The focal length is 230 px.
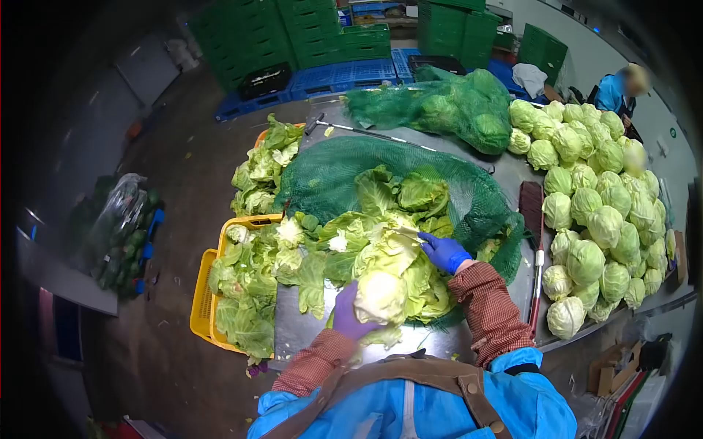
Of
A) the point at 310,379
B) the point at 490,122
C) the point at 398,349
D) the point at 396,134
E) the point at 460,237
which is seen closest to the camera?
the point at 310,379

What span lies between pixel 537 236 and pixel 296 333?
2.547 ft

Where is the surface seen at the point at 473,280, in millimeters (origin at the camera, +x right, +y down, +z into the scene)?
(200, 82, 364)

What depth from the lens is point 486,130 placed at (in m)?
0.60

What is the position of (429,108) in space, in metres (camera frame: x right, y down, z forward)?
(0.241, -0.447, 0.687)

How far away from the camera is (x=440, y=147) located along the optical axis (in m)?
0.75

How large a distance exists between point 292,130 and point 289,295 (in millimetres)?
703

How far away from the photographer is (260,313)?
30.02 inches

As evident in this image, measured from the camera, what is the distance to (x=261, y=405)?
0.30m

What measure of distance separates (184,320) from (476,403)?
2226mm

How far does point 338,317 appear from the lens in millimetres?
466

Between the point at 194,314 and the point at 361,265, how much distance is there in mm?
1462

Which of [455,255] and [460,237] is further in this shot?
[460,237]

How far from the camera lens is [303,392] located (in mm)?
329

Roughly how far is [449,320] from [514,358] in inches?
10.60

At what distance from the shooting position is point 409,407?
0.19m

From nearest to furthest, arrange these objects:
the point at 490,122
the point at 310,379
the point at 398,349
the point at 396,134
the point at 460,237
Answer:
1. the point at 310,379
2. the point at 460,237
3. the point at 398,349
4. the point at 490,122
5. the point at 396,134

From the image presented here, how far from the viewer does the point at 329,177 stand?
63.8 centimetres

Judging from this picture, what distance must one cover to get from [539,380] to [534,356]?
0.05 meters

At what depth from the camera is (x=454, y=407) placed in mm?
181

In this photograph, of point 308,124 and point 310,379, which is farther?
point 308,124

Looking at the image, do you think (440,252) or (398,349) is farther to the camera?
(398,349)

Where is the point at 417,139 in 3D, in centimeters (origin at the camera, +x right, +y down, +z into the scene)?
(20.5, -34.7, 76.4)
